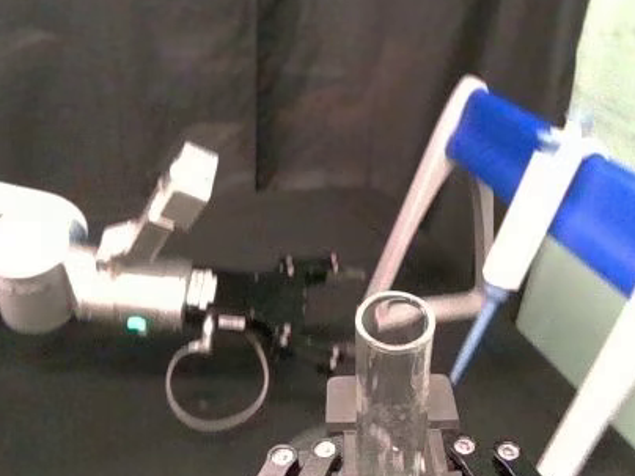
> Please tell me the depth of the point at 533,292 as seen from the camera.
1106 mm
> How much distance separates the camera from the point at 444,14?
863 mm
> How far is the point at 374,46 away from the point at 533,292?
537 mm
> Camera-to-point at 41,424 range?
524 mm
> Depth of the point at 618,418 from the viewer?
960 mm
